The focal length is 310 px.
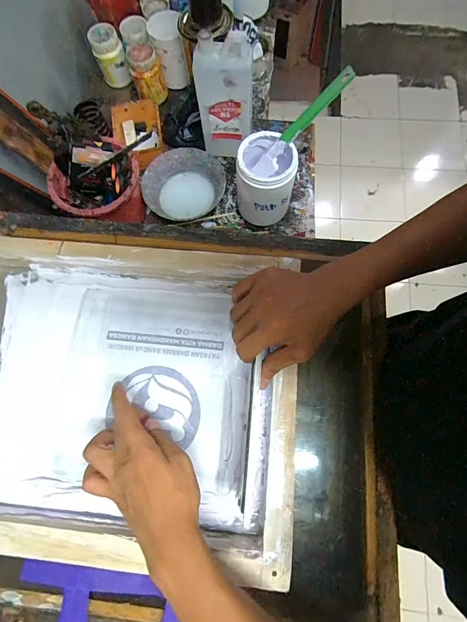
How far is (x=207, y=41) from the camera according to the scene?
0.481 m

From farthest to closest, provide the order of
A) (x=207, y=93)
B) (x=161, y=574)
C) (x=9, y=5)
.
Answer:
(x=9, y=5) → (x=207, y=93) → (x=161, y=574)

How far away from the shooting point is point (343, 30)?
1.731m

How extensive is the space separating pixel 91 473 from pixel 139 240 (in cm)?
30.7

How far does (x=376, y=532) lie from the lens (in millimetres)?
367

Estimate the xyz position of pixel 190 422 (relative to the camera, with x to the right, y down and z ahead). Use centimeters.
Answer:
(-5.3, 14.0, 39.5)

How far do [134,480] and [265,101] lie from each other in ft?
2.616

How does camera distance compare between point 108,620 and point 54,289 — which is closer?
point 108,620

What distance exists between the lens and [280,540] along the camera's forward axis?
32.7cm

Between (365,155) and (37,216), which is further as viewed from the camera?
(365,155)

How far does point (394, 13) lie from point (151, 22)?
1.899 meters

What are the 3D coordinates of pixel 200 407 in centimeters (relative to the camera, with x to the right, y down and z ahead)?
(-4.2, 12.3, 40.0)

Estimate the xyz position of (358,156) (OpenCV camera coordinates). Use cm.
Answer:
(63.5, -78.7, 158.2)

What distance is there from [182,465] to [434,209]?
38.0 centimetres

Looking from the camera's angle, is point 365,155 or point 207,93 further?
point 365,155

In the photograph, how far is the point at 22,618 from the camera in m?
0.349

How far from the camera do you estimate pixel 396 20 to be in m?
1.720

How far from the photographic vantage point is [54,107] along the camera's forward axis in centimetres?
76.3

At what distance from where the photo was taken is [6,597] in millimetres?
352

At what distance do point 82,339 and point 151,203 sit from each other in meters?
0.297

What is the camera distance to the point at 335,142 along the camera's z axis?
1.597m

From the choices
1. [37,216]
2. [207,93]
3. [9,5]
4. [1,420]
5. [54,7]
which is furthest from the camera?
[54,7]

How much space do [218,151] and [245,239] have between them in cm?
30.8
